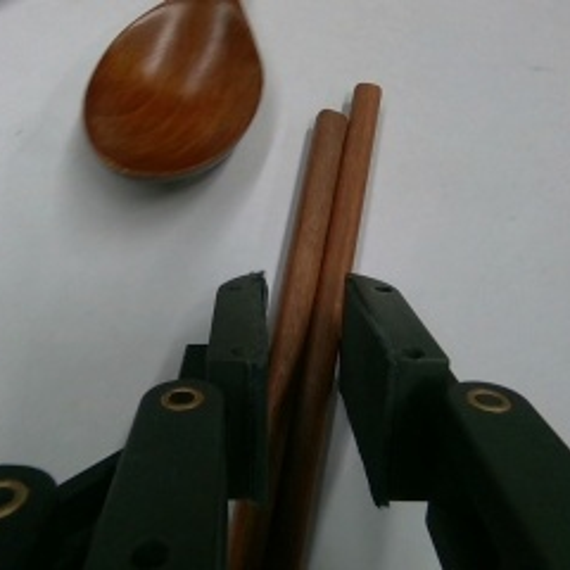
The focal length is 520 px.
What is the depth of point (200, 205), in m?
0.129
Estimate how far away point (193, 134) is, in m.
0.120
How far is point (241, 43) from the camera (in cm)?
13.3
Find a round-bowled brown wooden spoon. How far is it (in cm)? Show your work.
Position in the image: (174, 84)
Endpoints: (86, 90), (260, 90)
Apparent size = 260 - 86 = 174 px
Actual size ≈ 4.2 cm
Distance from the camera = focal length × actual size / apparent size = 520 × 4.2 / 174 = 12.6 cm
